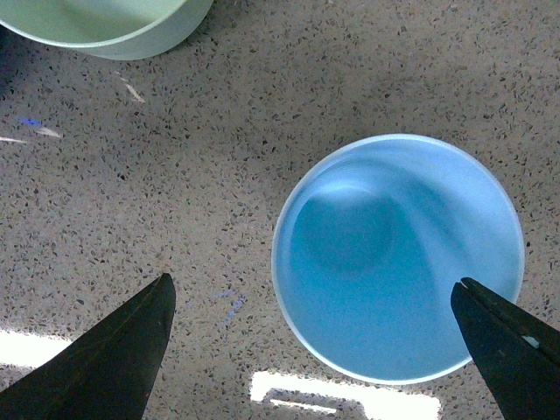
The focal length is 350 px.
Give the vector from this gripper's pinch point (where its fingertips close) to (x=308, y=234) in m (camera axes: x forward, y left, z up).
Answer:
(0.087, -0.007, 0.011)

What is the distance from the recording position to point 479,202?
11.4cm

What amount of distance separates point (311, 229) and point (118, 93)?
0.128 meters

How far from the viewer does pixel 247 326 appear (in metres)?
0.192

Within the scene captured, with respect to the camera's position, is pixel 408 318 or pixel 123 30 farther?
pixel 123 30

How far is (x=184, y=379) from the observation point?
0.193 meters

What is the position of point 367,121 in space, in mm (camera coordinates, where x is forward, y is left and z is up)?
(188, -47, 50)

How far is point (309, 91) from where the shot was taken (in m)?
0.187

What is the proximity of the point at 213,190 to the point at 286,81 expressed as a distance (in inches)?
2.76

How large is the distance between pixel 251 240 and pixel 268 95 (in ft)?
0.256

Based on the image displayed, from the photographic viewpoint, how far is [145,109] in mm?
187

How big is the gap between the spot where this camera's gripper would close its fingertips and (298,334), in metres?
0.017

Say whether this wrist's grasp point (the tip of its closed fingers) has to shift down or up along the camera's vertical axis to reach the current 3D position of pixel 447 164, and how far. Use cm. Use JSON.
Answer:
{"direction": "up", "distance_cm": 3.8}

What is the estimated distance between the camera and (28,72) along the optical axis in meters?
0.186

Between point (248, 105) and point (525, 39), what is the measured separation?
0.504 ft

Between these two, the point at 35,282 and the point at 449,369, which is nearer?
the point at 449,369

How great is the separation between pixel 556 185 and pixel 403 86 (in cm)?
9.9

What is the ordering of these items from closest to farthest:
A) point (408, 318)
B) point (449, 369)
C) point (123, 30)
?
1. point (449, 369)
2. point (408, 318)
3. point (123, 30)

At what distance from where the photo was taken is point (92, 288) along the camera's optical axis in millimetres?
191

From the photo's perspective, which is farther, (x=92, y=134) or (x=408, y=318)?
(x=92, y=134)

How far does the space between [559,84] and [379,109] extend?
9.9 cm

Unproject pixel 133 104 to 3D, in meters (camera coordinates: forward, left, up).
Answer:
(0.187, 0.079, 0.059)

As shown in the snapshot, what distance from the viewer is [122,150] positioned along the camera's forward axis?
0.617 feet

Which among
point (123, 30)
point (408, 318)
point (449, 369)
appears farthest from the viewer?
point (123, 30)

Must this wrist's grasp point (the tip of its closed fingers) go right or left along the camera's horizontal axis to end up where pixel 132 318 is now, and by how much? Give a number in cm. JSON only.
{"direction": "left", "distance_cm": 4.2}

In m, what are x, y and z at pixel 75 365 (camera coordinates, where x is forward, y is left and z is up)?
(0.065, 0.038, -0.028)

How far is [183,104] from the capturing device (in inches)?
7.37
